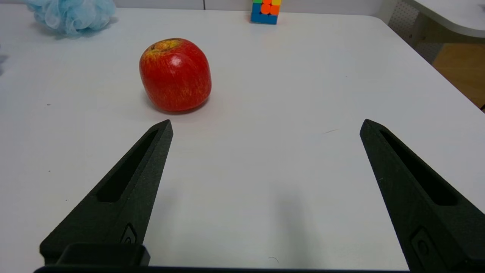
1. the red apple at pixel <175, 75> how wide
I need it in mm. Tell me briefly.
Approximately 73 mm.
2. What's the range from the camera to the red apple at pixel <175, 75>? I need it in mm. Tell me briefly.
Depth: 249 mm.
